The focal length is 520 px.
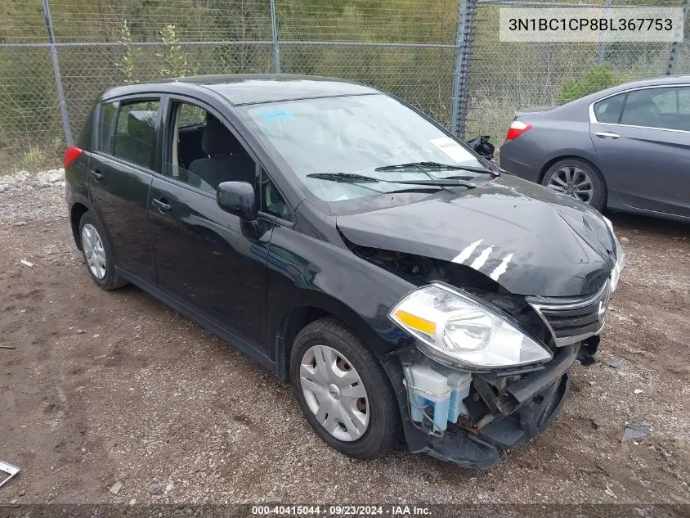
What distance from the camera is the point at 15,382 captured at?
329cm

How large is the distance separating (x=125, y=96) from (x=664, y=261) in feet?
16.2

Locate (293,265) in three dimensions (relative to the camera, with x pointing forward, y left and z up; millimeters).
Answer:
(2496, 244, -31)

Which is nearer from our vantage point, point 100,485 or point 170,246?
point 100,485

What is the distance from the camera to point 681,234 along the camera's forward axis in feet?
18.6

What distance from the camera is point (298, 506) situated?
2.33 meters

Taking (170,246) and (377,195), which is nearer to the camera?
(377,195)

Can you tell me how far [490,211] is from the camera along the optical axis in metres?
2.56

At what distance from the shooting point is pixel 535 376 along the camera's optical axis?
2263 millimetres

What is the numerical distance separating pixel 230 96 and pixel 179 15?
800cm

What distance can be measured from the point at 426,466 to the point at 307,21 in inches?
370

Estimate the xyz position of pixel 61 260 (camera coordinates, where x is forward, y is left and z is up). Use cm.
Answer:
(529, 287, -2)

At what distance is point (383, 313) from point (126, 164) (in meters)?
2.49

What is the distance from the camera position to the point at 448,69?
10257 millimetres

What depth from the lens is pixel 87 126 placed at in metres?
4.25

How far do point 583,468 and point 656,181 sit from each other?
3785mm

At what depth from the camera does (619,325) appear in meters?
3.84

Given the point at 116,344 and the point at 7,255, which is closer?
the point at 116,344

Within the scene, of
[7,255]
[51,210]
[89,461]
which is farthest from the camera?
[51,210]

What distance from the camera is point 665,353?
3.48 metres

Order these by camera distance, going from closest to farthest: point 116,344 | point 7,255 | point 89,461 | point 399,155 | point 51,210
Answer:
point 89,461 → point 399,155 → point 116,344 → point 7,255 → point 51,210

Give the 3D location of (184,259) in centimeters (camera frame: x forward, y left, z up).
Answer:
(324, 100, 0)

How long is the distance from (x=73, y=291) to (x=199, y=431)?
8.10ft
